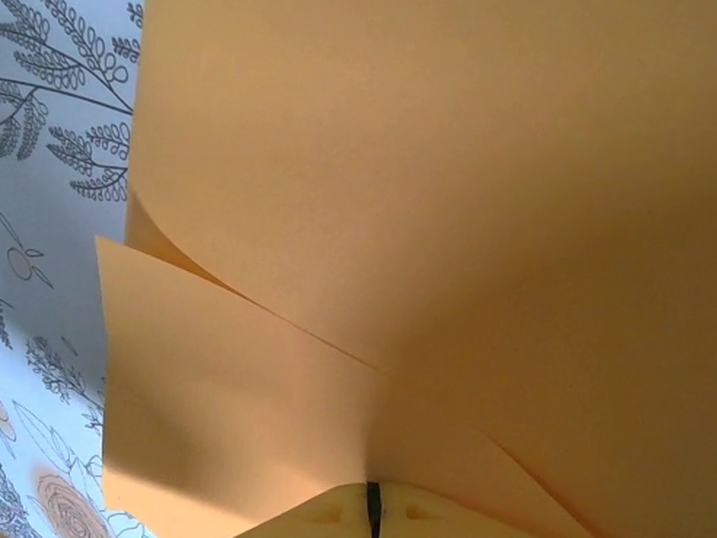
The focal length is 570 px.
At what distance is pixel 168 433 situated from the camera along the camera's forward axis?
4.65 inches

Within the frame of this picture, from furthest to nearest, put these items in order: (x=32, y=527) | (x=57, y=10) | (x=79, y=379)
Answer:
1. (x=32, y=527)
2. (x=79, y=379)
3. (x=57, y=10)

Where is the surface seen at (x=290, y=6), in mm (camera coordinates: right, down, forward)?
(-8, -32, 70)

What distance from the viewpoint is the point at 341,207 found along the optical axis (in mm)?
76

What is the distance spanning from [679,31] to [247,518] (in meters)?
0.110

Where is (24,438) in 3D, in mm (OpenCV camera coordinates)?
(-100, 50, 167)

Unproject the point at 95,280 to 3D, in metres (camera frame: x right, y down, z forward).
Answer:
(-0.053, 0.002, 0.115)

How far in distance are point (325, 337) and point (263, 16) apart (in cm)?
4.4

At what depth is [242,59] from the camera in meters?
0.076

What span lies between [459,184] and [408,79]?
1.3cm

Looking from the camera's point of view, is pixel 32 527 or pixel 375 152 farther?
pixel 32 527

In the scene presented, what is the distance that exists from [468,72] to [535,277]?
0.024 m

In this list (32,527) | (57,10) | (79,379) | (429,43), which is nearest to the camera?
(429,43)

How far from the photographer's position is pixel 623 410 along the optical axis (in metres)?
0.064

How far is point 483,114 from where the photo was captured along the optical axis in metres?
0.062

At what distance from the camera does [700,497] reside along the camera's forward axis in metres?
0.062

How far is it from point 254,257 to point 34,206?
0.059 m

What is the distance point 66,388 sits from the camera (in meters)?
0.140

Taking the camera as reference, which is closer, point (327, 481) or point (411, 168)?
point (411, 168)

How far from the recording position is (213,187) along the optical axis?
87mm

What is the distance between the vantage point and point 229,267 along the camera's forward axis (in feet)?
0.298

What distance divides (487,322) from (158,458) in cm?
8.8

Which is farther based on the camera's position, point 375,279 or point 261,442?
point 261,442
